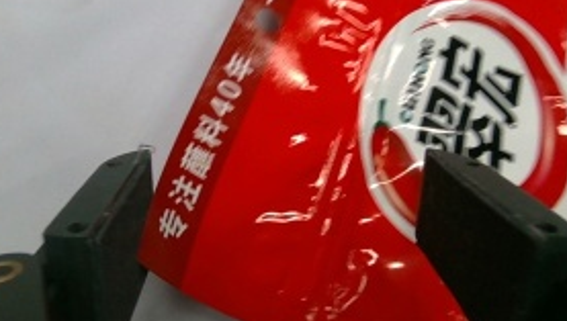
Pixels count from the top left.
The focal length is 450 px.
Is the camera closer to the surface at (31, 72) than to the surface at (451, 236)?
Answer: No.
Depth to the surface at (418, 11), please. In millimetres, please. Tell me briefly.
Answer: Roughly 148 millimeters.
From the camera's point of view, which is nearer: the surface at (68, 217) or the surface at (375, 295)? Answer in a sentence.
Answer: That would be the surface at (68, 217).
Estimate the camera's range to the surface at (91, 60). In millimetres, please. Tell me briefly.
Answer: Depth: 133 millimeters.
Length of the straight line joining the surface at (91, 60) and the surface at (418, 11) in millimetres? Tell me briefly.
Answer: About 106 millimeters apart.
